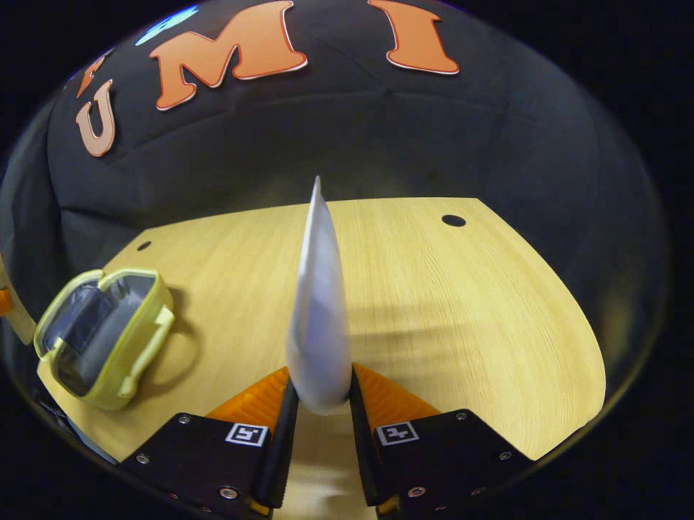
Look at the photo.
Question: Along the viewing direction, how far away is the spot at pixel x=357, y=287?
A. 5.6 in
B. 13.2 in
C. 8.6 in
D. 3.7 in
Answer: B.

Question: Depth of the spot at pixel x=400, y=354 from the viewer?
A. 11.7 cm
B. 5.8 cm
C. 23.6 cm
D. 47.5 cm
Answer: C.

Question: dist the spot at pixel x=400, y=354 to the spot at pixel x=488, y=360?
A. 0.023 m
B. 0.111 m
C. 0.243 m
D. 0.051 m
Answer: B.

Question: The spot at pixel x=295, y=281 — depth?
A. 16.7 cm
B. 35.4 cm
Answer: B.

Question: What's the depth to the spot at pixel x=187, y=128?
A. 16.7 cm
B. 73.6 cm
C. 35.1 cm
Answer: C.

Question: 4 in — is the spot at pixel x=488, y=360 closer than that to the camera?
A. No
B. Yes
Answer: A.

